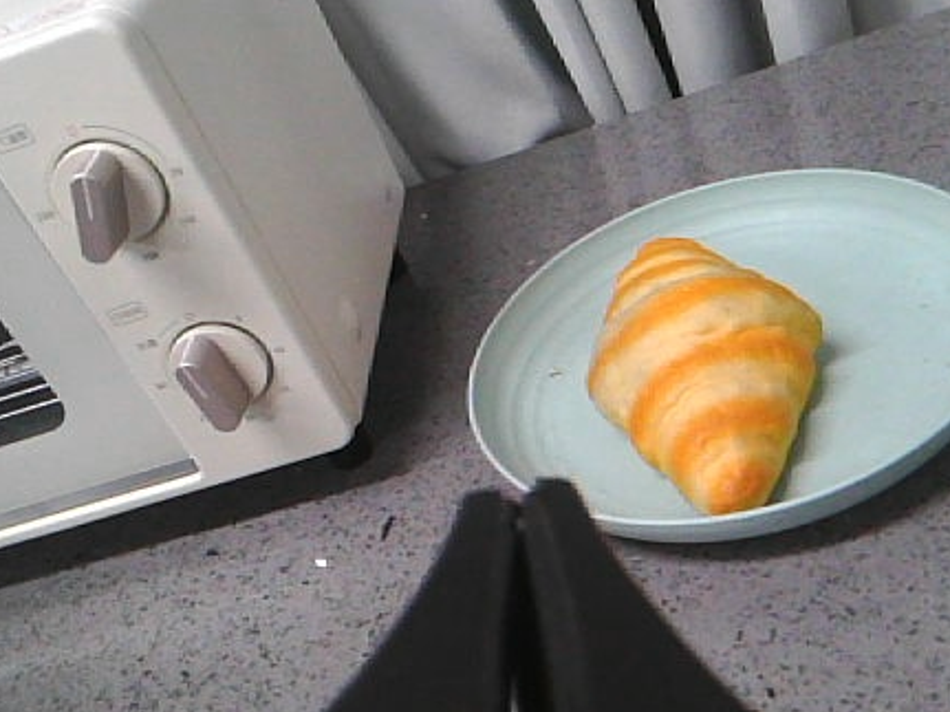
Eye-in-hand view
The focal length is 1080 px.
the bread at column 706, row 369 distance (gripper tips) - 0.245 m
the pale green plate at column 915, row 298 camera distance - 0.402 m
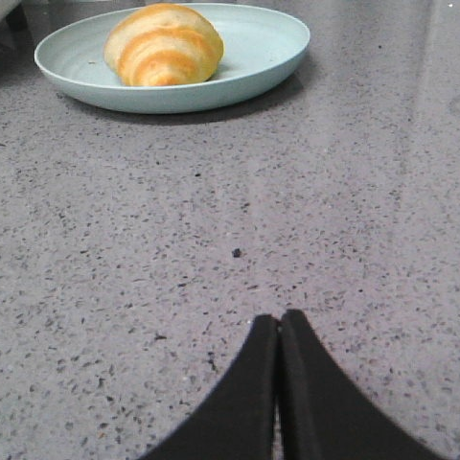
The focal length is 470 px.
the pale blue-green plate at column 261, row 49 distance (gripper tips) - 0.336 m
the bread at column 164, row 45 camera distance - 0.314 m
